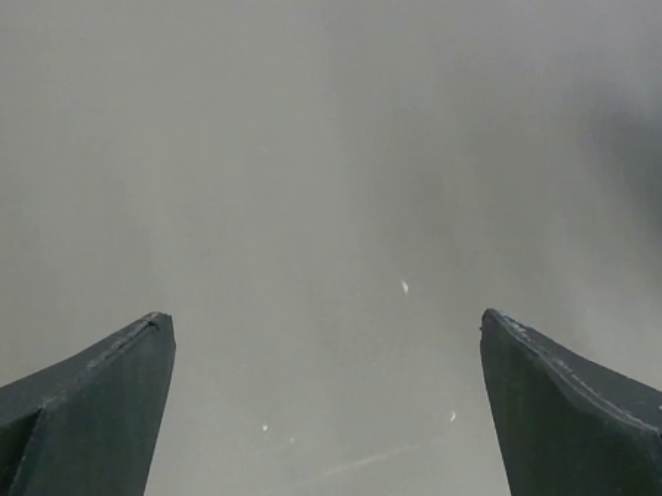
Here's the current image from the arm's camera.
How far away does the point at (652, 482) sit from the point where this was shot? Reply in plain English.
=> Around 7.2 cm.
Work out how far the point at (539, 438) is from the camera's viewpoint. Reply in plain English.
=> The depth is 11.0 cm.
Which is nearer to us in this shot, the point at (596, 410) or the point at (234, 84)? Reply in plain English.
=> That's the point at (596, 410).
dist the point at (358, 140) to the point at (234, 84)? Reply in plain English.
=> They're about 11.3 cm apart.
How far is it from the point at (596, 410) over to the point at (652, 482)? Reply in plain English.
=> I get 1.7 cm.
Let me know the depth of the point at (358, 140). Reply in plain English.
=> Its depth is about 48.9 cm.
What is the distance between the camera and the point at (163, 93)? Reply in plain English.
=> Estimated at 44.2 cm.
